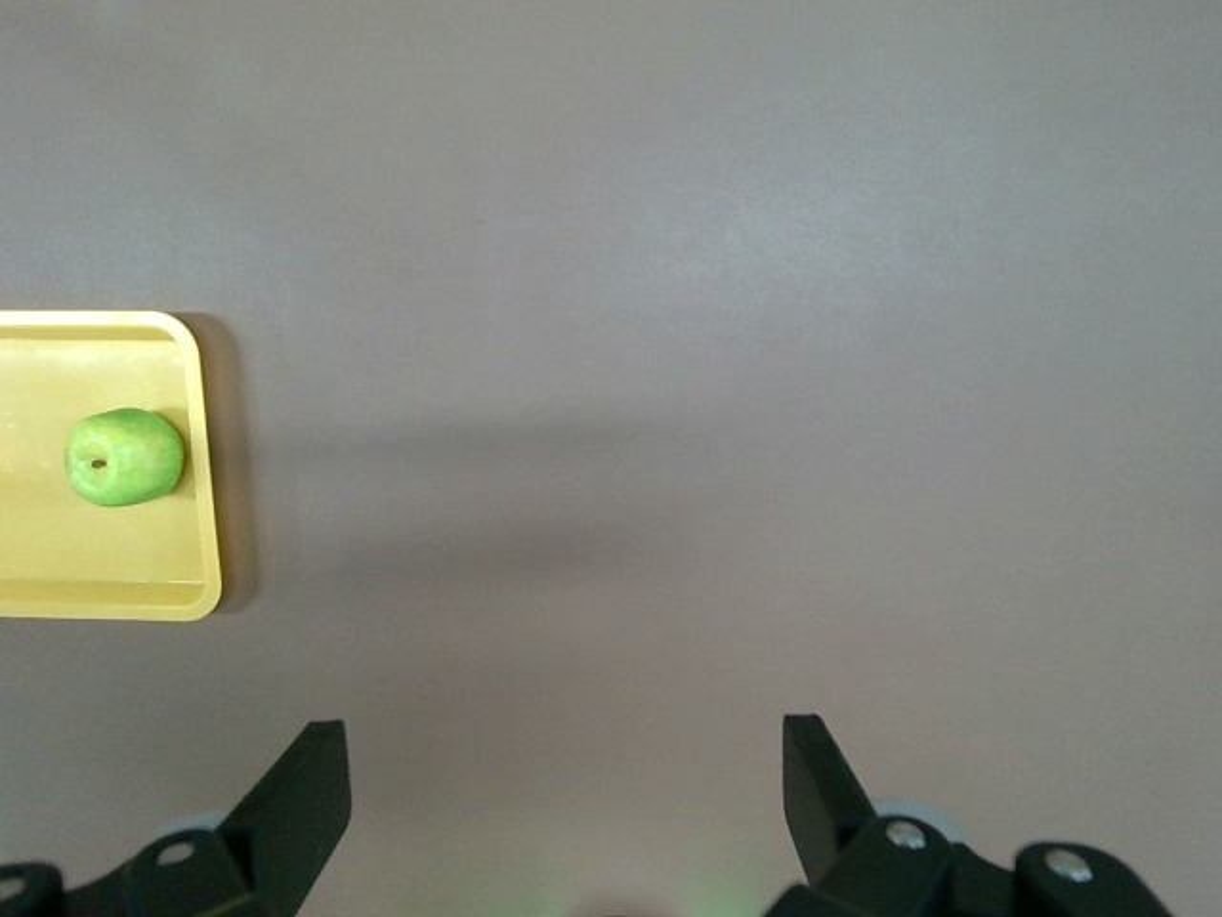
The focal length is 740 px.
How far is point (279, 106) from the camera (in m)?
0.578
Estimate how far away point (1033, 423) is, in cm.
58.4
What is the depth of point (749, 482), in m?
0.609
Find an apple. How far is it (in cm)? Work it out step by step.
Pixel: (126, 457)
Edge pixels: (117, 409), (133, 505)
Size in pixels = √((133 − 117)² + (505 − 409)²) = 97 px
Real size ≈ 7.7 cm
Distance from the camera = focal length × real size ÷ size in pixels = 740 × 7.7 ÷ 97 = 58.7 cm
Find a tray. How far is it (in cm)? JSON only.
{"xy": [115, 579], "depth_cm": 66.1}
